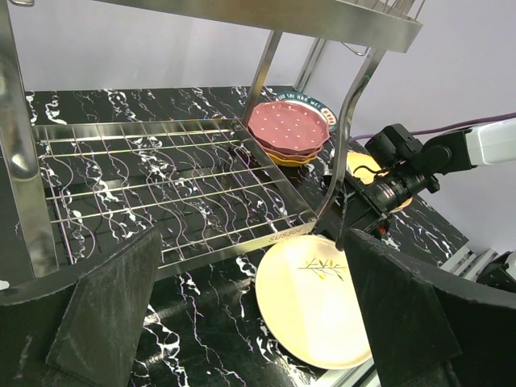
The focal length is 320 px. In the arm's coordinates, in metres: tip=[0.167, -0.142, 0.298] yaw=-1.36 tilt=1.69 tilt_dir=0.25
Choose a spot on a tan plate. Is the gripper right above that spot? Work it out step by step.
Tan plate: pixel (305, 290)
Going straight down, the gripper lands: below the image
Gap right in the image: about 0.173 m
Gap up in the image: about 0.164 m
Image right, in the arm's axes = (cos(yaw), sin(yaw)) = (cos(-1.36), sin(-1.36)) = (0.209, -0.978)
Image up, in the arm's axes = (-sin(yaw), cos(yaw)) = (0.978, 0.209)
Move = gap right * image right + gap up * image up = 0.173 * (0.209, -0.978) + 0.164 * (0.978, 0.209) = (0.197, -0.135) m
Goal = tip + move = (0.167, -0.142) + (0.197, -0.135) = (0.364, -0.277) m
Distance to move = sqrt(0.197^2 + (-0.135)^2) = 0.239 m
Lined up (within 0.02 m)? 0.239 >= 0.02, so no
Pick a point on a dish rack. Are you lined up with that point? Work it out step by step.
Dish rack: pixel (92, 185)
Going straight down, the gripper lands: below the image
Gap right in the image: about -0.187 m
Gap up in the image: about 0.287 m
Image right, in the arm's axes = (cos(yaw), sin(yaw)) = (cos(-1.36), sin(-1.36)) = (0.209, -0.978)
Image up, in the arm's axes = (-sin(yaw), cos(yaw)) = (0.978, 0.209)
Move = gap right * image right + gap up * image up = -0.187 * (0.209, -0.978) + 0.287 * (0.978, 0.209) = (0.242, 0.243) m
Goal = tip + move = (0.167, -0.142) + (0.242, 0.243) = (0.409, 0.101) m
Distance to move = sqrt(0.242^2 + 0.243^2) = 0.343 m
Lined up (within 0.02 m)? 0.343 >= 0.02, so no
